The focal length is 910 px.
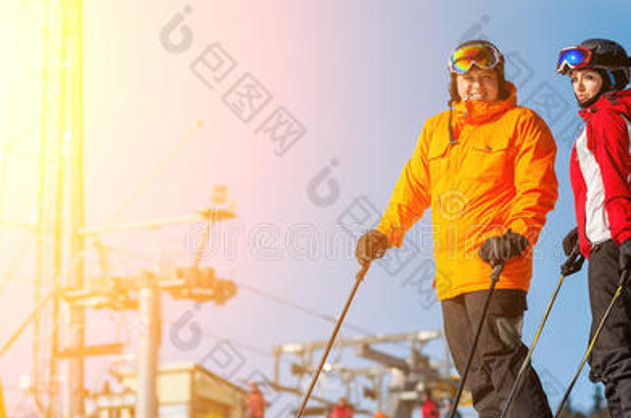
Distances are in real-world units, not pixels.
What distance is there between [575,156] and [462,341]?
0.91 metres

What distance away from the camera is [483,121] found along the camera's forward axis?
388 centimetres

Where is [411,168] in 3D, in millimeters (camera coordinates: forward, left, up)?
(4206, -446, 191)

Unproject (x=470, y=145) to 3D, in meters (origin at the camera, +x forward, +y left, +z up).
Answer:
(3.84, -0.66, 0.27)

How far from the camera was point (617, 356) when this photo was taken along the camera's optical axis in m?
3.35

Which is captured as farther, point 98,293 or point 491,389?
point 98,293

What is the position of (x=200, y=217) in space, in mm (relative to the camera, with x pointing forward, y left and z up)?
(31151, 3895, -304)

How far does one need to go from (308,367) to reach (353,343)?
2308mm

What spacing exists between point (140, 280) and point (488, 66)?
2670cm

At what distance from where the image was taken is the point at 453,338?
12.7ft

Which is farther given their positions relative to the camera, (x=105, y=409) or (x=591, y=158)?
(x=105, y=409)

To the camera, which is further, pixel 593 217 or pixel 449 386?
pixel 449 386

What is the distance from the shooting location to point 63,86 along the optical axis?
30494mm

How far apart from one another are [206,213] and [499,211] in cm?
2703

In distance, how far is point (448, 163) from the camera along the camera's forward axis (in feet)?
12.8

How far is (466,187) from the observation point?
3.81m

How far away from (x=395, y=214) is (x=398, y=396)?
24483mm

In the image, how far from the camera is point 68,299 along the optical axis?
3132cm

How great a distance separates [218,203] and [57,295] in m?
6.60

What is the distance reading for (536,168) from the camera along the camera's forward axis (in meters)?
3.65

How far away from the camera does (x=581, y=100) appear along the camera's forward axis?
3721 millimetres
